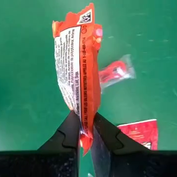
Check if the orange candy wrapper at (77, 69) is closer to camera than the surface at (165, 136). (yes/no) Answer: yes
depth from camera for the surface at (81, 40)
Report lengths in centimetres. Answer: 8.5
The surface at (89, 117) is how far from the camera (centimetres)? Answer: 9.0
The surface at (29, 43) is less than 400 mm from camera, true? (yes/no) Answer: yes
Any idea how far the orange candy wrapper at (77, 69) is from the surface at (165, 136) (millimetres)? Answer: 269
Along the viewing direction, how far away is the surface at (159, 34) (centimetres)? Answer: 24.0
